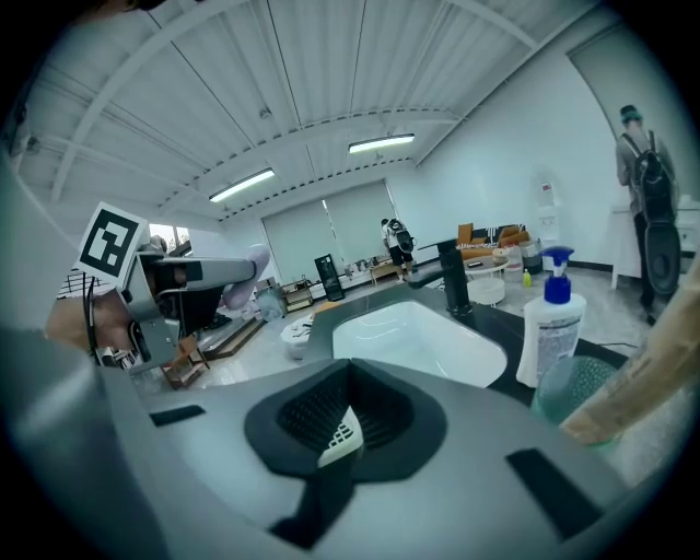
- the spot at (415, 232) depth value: 376 cm
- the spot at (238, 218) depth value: 358 cm
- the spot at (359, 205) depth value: 379 cm
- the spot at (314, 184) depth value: 357 cm
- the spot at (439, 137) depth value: 239 cm
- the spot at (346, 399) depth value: 9 cm
